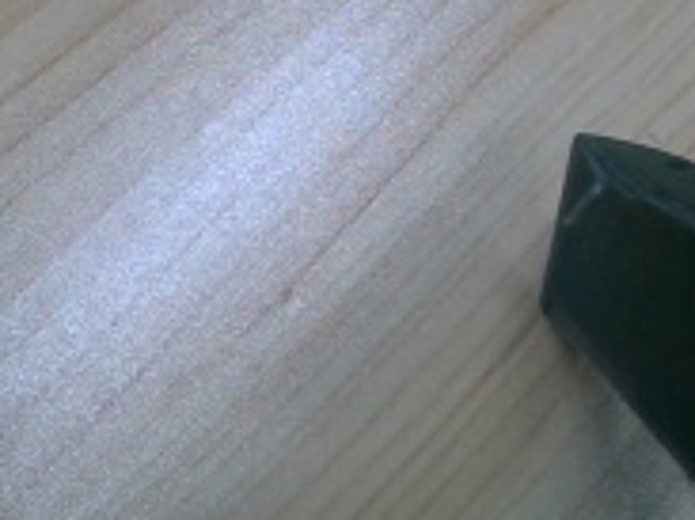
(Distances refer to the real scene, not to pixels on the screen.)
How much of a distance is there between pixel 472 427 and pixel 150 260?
0.145ft

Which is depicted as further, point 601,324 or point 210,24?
point 210,24

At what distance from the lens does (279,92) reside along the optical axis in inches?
4.58

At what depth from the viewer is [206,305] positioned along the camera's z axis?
104 mm

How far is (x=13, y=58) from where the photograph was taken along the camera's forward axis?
0.359 ft

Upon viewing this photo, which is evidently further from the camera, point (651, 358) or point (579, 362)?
point (579, 362)

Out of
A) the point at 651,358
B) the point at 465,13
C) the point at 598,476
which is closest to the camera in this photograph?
the point at 651,358

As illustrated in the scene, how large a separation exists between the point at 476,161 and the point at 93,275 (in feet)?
0.18

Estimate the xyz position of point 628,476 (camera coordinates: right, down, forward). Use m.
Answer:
(0.032, 0.025, 0.108)

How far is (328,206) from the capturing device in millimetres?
112

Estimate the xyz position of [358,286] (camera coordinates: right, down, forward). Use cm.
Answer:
(0.1, 0.3, 10.9)

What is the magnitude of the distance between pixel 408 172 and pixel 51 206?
0.159 ft

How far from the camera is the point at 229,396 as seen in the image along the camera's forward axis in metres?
0.10

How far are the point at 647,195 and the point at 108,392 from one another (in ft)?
0.20

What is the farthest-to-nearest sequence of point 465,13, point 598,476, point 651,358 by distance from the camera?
point 465,13 > point 598,476 > point 651,358

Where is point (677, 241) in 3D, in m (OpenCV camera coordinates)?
(0.028, -0.002, 0.079)

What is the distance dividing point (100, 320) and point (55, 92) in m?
0.03

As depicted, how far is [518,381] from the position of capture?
0.11m

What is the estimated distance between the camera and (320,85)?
0.12m

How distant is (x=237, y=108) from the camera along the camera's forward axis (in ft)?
0.37

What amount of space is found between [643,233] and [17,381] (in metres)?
0.07

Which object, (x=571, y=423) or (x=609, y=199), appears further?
(x=571, y=423)

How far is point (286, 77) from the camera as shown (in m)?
0.12
